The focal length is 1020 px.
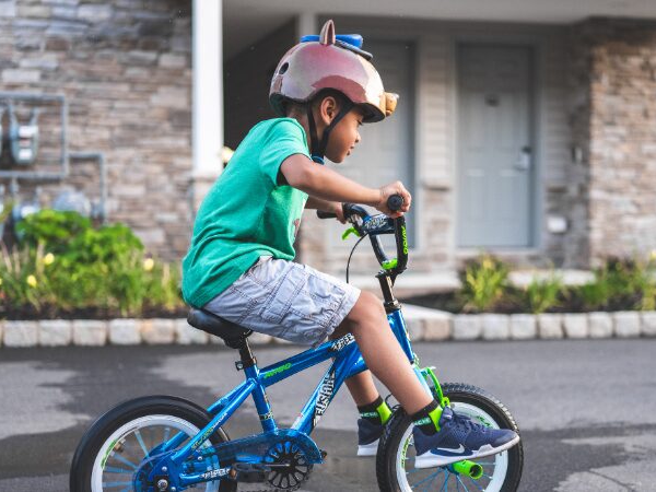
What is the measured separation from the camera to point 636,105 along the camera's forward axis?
1278 centimetres

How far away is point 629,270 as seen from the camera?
1002 cm

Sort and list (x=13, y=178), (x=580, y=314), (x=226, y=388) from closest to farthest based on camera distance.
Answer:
(x=226, y=388), (x=580, y=314), (x=13, y=178)

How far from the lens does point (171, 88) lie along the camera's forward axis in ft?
37.7

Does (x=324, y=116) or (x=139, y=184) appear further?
(x=139, y=184)

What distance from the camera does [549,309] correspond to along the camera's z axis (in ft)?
29.4

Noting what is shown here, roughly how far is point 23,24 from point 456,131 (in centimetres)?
526

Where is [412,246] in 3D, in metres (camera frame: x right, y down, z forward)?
(1.06, 0.01, 12.67)

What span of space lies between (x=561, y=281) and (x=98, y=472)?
693cm

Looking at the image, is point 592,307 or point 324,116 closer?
point 324,116

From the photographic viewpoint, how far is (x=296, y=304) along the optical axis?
10.4 feet

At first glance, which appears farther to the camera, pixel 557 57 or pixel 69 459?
pixel 557 57

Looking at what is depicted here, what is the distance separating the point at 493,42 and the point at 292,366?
1024 centimetres

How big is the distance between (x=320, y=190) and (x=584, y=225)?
33.0 feet

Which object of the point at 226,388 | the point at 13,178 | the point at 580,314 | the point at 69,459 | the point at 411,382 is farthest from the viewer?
the point at 13,178

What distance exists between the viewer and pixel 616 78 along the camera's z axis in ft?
41.6

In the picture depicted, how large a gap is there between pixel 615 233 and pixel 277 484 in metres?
10.0

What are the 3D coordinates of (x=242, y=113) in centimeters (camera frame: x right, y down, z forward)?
(-129, -200, 1537)

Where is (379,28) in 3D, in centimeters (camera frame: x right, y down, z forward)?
(63, -264, 1240)

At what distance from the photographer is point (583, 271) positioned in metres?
12.4

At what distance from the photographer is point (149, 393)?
19.8 feet

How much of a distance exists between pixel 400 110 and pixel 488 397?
31.1 ft

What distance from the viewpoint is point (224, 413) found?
327cm
